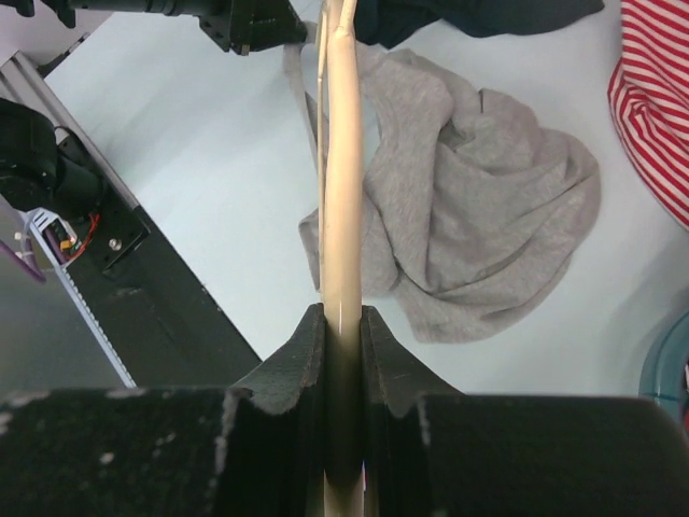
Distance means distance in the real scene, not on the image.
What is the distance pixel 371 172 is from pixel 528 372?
0.221 m

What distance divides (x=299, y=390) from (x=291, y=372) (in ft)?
0.038

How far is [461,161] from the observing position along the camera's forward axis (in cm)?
36.0

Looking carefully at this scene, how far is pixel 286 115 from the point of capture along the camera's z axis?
487mm

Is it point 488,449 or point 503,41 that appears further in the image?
point 503,41

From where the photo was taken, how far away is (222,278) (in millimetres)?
451

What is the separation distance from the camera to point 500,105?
370 millimetres

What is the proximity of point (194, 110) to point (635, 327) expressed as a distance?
526 mm

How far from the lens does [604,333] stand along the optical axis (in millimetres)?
354

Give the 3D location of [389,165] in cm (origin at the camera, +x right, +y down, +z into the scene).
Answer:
(3.5, -8.5, 37.2)

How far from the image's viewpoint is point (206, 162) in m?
0.495

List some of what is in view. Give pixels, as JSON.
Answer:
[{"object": "hanger", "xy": [343, 161]}]

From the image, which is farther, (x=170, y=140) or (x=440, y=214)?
(x=170, y=140)

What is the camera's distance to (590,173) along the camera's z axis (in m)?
0.377

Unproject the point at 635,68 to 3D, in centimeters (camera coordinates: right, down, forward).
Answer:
(25.2, -17.0, 36.6)

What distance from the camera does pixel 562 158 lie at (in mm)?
359

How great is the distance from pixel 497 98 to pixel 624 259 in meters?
0.180

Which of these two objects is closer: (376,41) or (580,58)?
(580,58)
